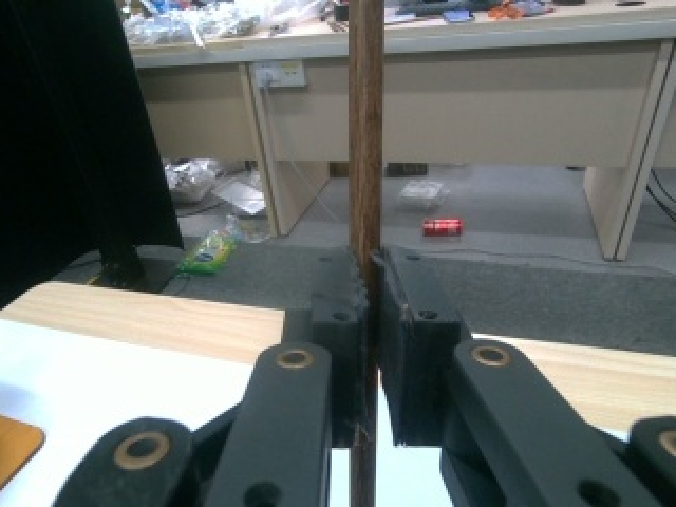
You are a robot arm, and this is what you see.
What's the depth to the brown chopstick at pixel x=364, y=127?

~0.3 feet.

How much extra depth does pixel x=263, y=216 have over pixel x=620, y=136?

~2.1 feet.

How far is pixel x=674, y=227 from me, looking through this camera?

~5.5 feet.

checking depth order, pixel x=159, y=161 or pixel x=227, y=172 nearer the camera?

Pixel x=159, y=161.

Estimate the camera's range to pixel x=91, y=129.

~4.4 feet.

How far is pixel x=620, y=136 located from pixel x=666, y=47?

~0.8 feet.

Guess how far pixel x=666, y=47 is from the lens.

~3.9 feet.

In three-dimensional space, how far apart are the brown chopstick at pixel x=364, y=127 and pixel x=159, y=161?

~4.7 feet.

